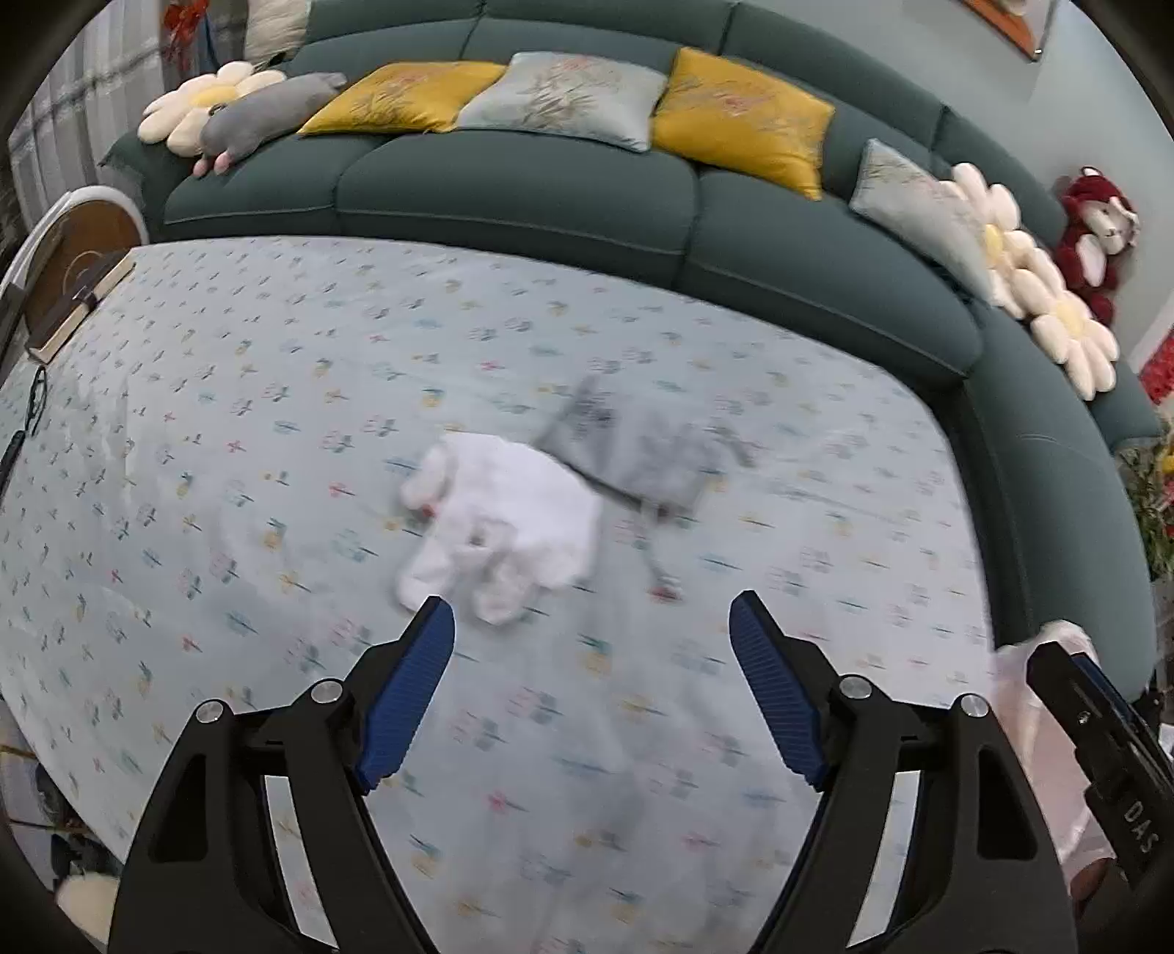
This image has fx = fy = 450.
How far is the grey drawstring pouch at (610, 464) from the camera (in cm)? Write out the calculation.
True span ≈ 10.1 cm
Endpoints: (547, 430), (693, 509)
Apparent span = √((693 - 547)² + (509 - 430)²) = 166 px
Distance from the camera = focal length · true span / apparent span = 450 · 10.1 / 166 = 27.4 cm
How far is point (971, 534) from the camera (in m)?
0.295
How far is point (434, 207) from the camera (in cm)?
67.6
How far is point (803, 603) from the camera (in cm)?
24.2
